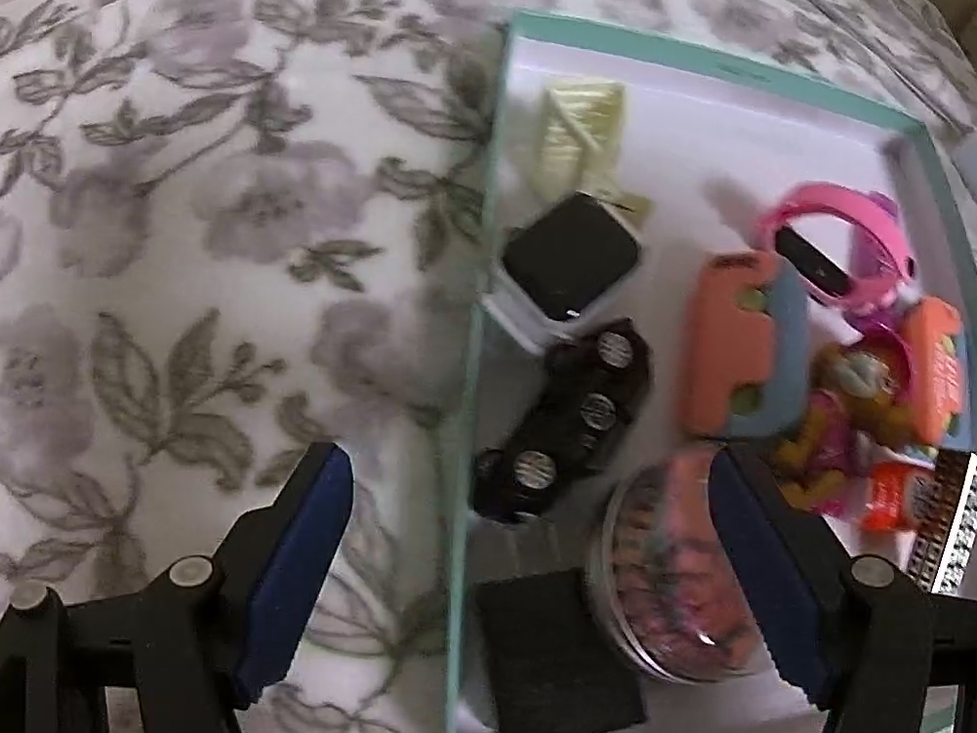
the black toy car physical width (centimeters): 3
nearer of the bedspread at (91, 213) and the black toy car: black toy car
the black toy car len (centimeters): 7
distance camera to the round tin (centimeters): 13
